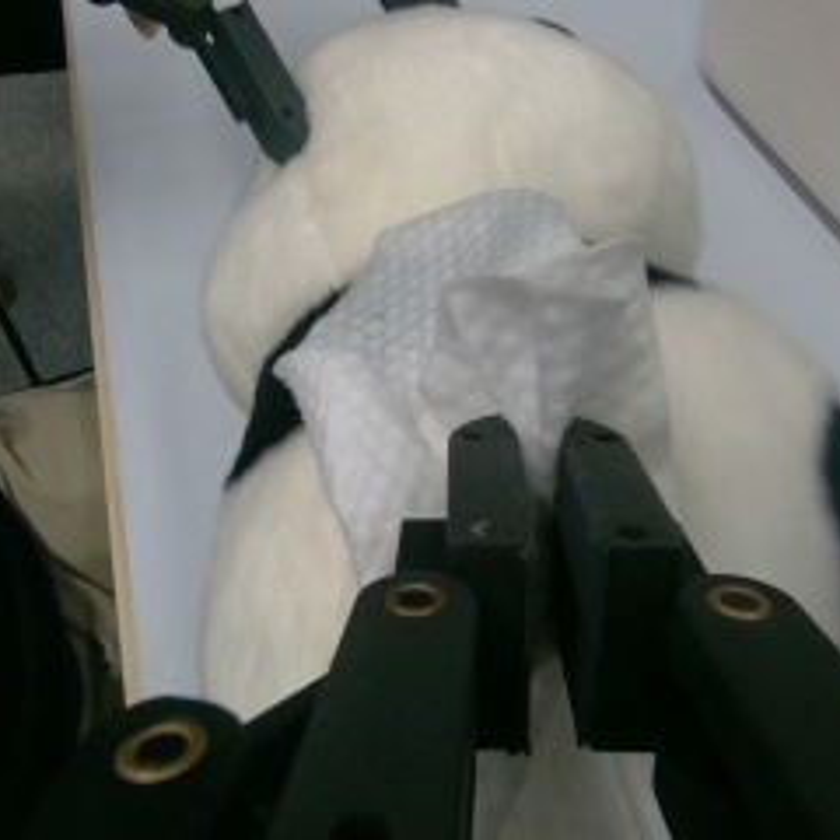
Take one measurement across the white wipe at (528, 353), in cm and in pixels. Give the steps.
True span ~ 5.7 cm
Edge pixels: (310, 426), (649, 314)
Apparent span = sqrt((649 - 310)**2 + (426 - 314)**2) = 357 px
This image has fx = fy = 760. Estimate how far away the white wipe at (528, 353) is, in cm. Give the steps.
Depth = focal length * true span / apparent span = 760 * 5.7 / 357 = 12.1 cm
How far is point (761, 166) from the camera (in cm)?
32.6
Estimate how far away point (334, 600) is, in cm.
12.1
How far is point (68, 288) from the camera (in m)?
1.218
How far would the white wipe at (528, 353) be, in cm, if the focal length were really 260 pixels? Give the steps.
Depth = focal length * true span / apparent span = 260 * 5.7 / 357 = 4.2 cm
